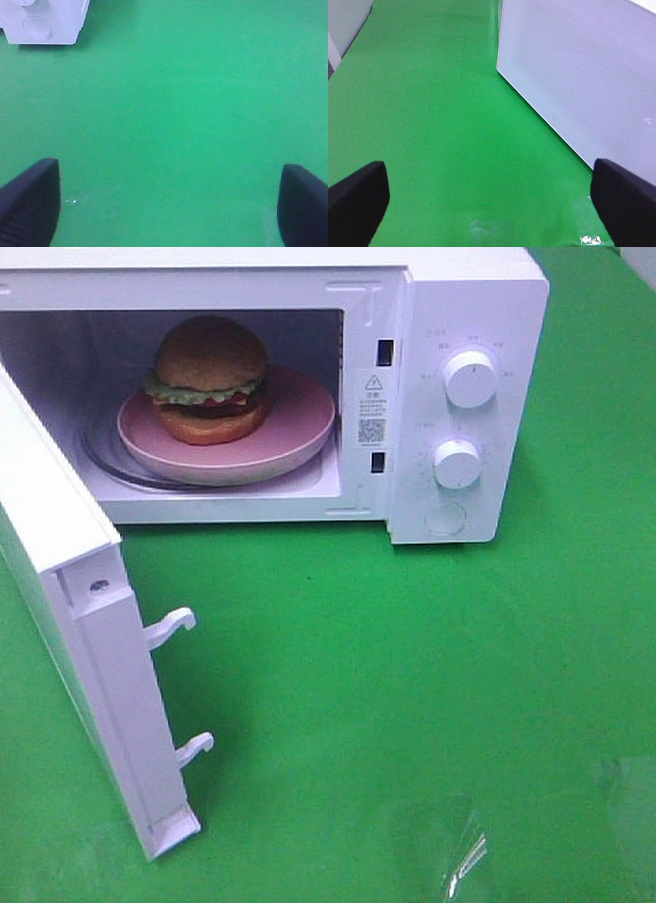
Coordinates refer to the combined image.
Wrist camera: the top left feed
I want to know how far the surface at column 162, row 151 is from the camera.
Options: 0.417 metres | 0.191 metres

0.417 metres

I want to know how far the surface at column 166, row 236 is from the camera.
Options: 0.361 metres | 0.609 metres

0.361 metres

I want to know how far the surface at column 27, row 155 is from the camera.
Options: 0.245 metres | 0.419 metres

0.419 metres

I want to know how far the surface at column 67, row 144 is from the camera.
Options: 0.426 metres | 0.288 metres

0.426 metres

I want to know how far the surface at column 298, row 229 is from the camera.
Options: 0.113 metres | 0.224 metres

0.113 metres

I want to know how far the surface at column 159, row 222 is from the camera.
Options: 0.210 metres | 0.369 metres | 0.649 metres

0.369 metres

